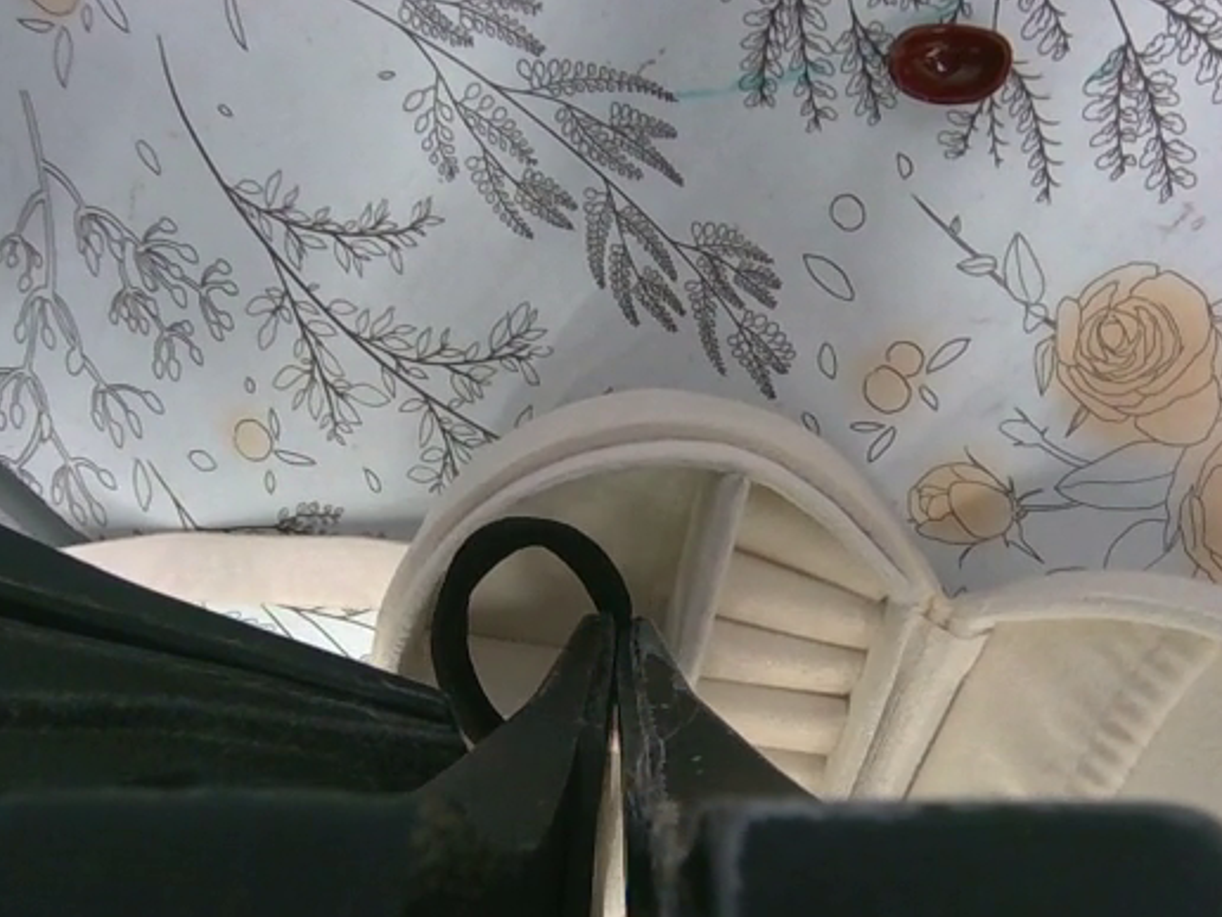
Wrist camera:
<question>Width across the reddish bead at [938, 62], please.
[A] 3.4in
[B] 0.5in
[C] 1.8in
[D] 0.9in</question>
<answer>B</answer>
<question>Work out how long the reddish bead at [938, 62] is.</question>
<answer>0.7in</answer>
